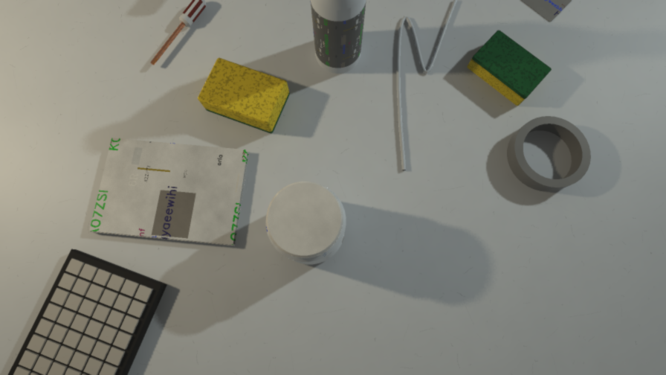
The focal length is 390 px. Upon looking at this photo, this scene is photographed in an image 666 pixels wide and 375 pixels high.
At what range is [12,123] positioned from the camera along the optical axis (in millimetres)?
544

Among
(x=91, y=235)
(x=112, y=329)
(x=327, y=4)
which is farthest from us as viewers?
(x=91, y=235)

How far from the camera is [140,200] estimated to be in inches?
19.92

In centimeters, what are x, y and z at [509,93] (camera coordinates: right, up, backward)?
(24.3, 12.9, -53.1)

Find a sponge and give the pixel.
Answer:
[508,68]

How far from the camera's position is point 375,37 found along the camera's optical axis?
1.868ft

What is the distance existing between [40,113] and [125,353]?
0.355 metres

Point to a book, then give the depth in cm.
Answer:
(171, 192), 50.8 cm

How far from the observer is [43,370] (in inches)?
17.82

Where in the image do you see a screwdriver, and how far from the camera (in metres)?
(184, 21), 0.560 metres

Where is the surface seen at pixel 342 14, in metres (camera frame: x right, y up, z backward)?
(0.010, 0.194, -0.433)

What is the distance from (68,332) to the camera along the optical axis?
46.2 cm

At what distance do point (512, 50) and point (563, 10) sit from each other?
131 mm

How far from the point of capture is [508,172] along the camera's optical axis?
20.46 inches

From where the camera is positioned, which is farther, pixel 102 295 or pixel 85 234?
pixel 85 234

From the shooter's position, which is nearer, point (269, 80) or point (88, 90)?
point (269, 80)

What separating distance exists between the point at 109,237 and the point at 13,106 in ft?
0.815

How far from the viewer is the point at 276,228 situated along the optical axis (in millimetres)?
408

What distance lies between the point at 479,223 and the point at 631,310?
0.208 meters

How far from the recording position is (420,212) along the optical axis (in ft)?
1.668
